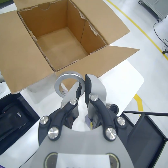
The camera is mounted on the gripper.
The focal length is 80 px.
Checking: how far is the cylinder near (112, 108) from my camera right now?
around 34.7cm
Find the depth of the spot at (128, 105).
around 113.8cm
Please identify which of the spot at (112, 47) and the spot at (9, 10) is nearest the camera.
the spot at (112, 47)
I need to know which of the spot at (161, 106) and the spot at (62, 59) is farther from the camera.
the spot at (161, 106)
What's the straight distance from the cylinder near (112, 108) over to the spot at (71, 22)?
around 48.9cm
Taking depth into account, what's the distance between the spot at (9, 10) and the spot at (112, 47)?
around 70.0cm
